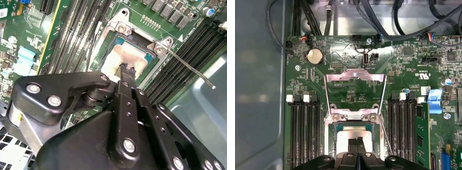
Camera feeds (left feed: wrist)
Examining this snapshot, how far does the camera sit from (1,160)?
212 millimetres

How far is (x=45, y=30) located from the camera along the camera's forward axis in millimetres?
153

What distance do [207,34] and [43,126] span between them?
0.168m

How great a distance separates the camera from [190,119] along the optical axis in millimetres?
168

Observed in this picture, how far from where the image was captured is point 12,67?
17.7 cm

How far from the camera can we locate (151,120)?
0.090 metres

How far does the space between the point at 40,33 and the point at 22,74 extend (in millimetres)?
55

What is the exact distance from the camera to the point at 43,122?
0.067 metres

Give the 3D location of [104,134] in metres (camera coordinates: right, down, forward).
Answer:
(-0.004, 0.024, 0.070)

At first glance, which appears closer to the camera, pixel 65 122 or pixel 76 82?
pixel 76 82

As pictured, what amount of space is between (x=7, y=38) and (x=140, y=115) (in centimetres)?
16.1

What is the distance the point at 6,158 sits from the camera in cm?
21.7

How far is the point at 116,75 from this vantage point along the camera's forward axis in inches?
6.42

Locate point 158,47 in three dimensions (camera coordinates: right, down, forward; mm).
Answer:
(47, -39, 154)

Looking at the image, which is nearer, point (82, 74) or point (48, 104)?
point (48, 104)

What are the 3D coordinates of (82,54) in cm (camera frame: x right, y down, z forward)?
(-3.5, -3.4, 16.4)

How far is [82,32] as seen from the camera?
0.151m

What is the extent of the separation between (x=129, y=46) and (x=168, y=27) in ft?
0.144

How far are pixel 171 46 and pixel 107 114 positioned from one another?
0.116m

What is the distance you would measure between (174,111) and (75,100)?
0.148m

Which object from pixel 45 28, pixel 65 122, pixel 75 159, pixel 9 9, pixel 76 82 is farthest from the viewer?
pixel 65 122

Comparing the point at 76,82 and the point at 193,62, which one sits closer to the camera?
the point at 76,82

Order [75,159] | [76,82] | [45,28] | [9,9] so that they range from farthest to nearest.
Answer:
[45,28]
[9,9]
[76,82]
[75,159]
